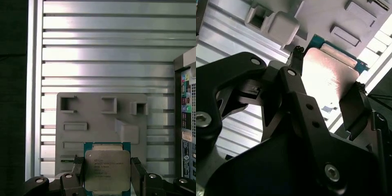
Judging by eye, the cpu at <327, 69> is 13.9 centimetres from the camera.
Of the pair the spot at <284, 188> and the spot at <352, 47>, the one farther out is the spot at <352, 47>.
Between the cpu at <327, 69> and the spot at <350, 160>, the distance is 7.5 centimetres.
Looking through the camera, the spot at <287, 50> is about 34.7 centimetres away.
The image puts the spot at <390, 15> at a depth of 33.3 centimetres.
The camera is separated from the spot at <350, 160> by 7.9 centimetres.
